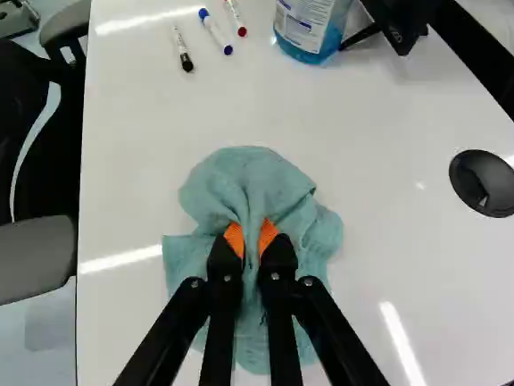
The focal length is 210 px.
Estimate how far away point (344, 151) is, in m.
0.28
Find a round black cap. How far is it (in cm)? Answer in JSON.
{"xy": [485, 183], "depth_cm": 25.2}
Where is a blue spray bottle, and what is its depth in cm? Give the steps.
Location: (310, 13)
Edges: (275, 10), (346, 17)
Size in pixels = √((346 − 275)² + (17 − 10)²) = 71 px
Actual size ≈ 10.2 cm
Distance = focal length × actual size / size in pixels = 210 × 10.2 / 71 = 30.2 cm
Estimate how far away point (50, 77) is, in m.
0.56
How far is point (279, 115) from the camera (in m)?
0.31
